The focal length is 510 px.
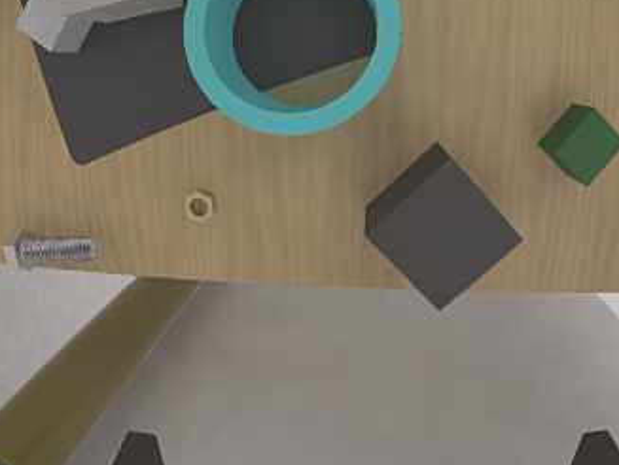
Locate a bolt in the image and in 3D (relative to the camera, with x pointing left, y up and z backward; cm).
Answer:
(50, 250), at (16.0, -1.1, -28.7)

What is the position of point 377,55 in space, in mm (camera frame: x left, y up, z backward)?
(-28, 74, -204)

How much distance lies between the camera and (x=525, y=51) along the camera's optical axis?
0.782 feet

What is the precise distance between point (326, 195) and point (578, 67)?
0.509ft

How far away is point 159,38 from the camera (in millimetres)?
259

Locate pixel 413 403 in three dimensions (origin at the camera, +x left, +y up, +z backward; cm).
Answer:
(-13.3, -22.1, -62.3)

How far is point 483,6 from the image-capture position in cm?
23.4

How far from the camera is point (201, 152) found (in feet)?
0.905

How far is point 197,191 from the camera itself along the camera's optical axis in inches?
10.79

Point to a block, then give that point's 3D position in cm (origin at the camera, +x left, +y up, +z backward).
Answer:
(438,227), at (-5.7, 0.2, -22.0)

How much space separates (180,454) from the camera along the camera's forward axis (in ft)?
1.734

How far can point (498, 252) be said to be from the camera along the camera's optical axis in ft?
0.722

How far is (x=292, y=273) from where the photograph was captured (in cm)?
29.1

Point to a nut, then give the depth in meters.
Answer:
(194, 210), 0.282 meters
